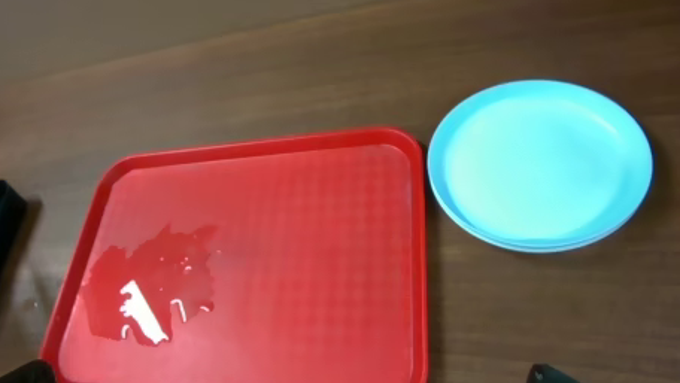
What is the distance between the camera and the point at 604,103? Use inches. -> Estimated at 18.9 inches.
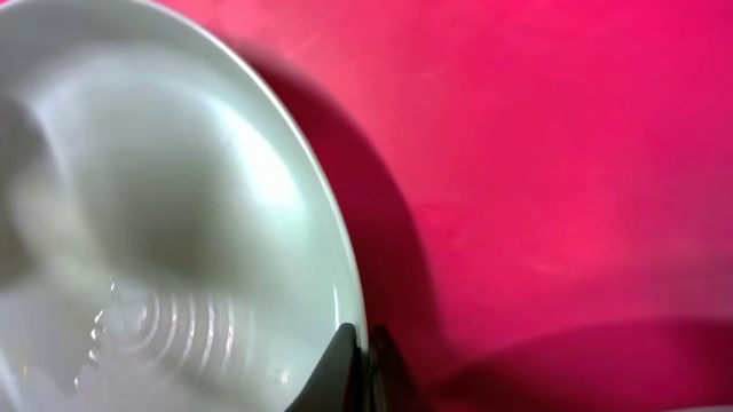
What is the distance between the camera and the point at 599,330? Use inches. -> Estimated at 3.4 inches.
